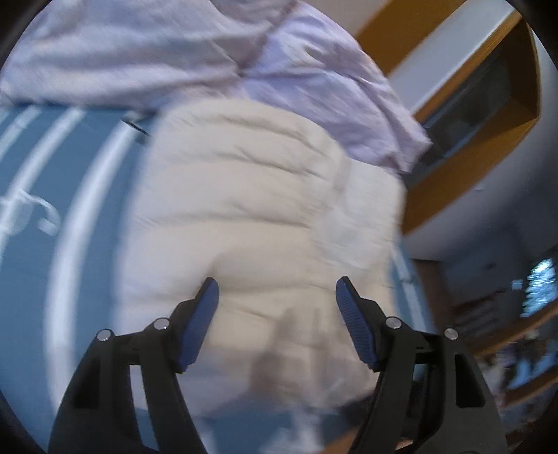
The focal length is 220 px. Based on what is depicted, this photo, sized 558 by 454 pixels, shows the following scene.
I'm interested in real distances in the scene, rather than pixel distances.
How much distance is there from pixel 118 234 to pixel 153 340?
0.183 metres

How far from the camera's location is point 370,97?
0.366 meters

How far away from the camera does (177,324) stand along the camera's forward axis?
7.3 centimetres

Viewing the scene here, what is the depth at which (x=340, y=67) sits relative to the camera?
321 millimetres

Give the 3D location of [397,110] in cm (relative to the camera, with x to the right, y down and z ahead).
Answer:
(29.6, -29.1, 41.4)

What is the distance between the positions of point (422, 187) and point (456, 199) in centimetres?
30.6

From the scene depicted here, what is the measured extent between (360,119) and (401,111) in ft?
0.594

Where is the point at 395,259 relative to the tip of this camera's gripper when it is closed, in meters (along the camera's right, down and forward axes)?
(0.310, 0.046, 0.373)

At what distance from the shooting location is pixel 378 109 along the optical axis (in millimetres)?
381

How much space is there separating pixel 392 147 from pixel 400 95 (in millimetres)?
241

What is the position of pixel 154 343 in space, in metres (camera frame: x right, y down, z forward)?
(-0.045, 0.042, 0.061)

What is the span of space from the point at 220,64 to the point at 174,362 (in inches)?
16.52

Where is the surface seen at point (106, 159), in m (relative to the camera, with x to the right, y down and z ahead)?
(-0.237, -0.095, 0.216)

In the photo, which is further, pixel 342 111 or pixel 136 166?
pixel 342 111

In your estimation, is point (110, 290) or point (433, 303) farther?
point (433, 303)

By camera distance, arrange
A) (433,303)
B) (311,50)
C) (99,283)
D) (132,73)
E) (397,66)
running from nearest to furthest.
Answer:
1. (99,283)
2. (132,73)
3. (311,50)
4. (397,66)
5. (433,303)

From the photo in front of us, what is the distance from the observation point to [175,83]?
0.269 meters

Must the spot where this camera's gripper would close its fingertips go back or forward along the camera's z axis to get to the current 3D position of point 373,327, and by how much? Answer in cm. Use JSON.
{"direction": "back", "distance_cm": 5.8}

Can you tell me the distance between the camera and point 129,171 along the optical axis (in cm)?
23.2

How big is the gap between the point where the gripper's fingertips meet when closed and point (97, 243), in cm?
19.5

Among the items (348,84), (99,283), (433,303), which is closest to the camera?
(99,283)

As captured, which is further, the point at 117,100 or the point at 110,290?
the point at 117,100

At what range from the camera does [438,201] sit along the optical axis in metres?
1.205

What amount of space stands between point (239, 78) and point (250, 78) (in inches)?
0.89

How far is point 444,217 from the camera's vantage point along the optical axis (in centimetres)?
126.2

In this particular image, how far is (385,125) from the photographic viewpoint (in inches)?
15.84

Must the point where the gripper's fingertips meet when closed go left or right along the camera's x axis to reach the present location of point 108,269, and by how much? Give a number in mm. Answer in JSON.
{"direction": "left", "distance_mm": 170}
